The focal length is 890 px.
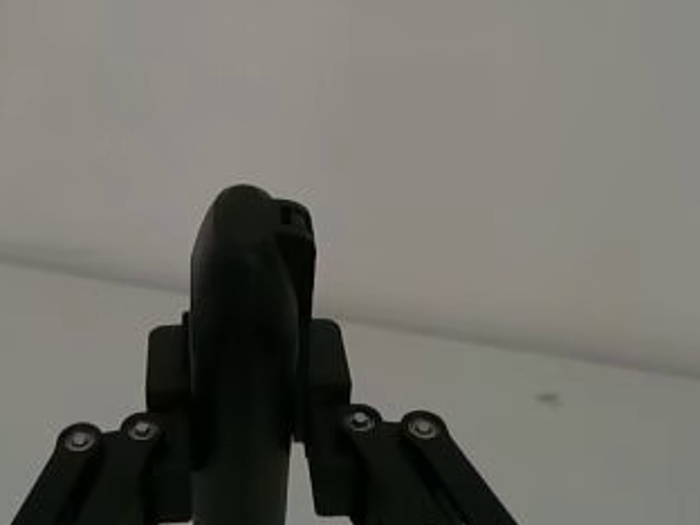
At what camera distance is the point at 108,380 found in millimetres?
381

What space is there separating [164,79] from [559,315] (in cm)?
24.4

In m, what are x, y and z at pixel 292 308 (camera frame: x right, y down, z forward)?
(-0.010, 0.008, 0.154)

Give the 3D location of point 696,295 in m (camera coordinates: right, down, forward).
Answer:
(0.172, 0.015, 0.479)

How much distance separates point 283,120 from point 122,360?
5.65 inches

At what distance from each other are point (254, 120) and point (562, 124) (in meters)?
0.15

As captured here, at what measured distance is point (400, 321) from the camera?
1.620 feet

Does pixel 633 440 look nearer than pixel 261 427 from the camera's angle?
No

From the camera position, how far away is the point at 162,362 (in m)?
0.16

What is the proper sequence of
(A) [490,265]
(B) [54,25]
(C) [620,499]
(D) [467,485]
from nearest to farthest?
(D) [467,485], (C) [620,499], (B) [54,25], (A) [490,265]

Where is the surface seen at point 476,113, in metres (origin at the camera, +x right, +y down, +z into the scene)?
(0.060, -0.073, 0.437)

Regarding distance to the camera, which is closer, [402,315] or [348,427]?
[348,427]

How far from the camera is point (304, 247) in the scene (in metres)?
0.16

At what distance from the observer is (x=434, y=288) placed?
0.49 m

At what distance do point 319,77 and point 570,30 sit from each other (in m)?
0.12

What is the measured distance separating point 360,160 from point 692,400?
0.606ft

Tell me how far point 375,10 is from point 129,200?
16.8 cm

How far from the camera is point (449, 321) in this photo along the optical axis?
494 mm

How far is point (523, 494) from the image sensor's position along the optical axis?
36.3cm

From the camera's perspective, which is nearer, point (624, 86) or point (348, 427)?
point (348, 427)

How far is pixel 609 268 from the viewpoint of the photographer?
479 mm

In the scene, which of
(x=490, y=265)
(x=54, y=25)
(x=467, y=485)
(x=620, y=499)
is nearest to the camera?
(x=467, y=485)

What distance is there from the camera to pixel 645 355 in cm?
48.7
